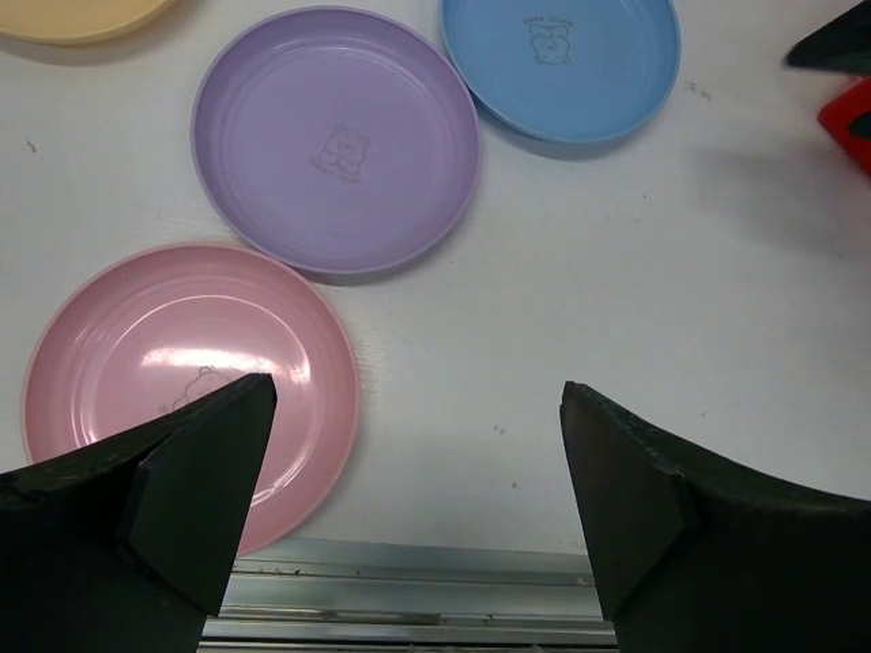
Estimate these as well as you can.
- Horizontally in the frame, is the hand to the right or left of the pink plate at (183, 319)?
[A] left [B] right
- B
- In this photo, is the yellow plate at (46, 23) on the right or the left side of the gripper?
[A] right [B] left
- B
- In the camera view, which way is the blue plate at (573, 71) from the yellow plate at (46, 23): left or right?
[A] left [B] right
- B
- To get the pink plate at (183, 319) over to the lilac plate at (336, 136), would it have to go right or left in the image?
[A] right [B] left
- A
